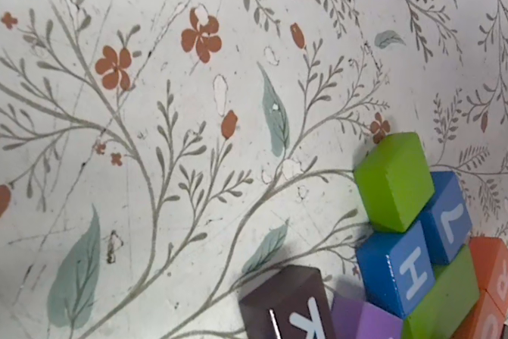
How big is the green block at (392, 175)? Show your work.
True size ~ 3.7 cm
Opposite edges: (381, 141), (409, 226)
Apparent size = sqrt((409 - 381)**2 + (226 - 141)**2) = 89 px
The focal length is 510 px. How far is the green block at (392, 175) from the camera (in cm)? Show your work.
Distance from the camera = focal length * true size / apparent size = 510 * 3.7 / 89 = 21.2 cm
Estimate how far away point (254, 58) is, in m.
0.190
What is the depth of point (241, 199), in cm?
18.6
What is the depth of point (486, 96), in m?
0.300
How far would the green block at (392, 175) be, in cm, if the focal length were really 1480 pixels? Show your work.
Distance from the camera = focal length * true size / apparent size = 1480 * 3.7 / 89 = 61.5 cm
